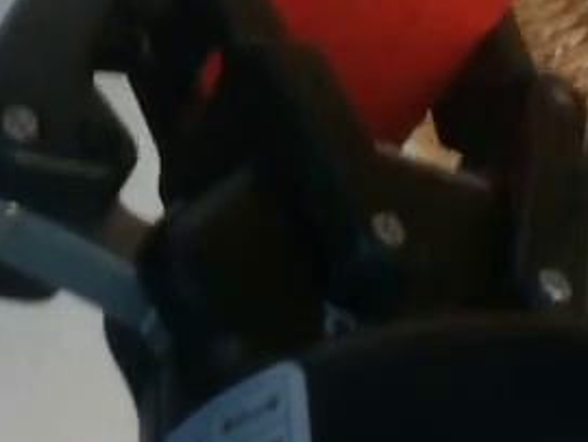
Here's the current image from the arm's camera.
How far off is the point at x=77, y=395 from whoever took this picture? about 51.0 centimetres
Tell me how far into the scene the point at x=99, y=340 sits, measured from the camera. about 49.5 centimetres
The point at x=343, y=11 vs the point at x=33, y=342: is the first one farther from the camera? no
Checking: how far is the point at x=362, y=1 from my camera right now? about 21.1 centimetres
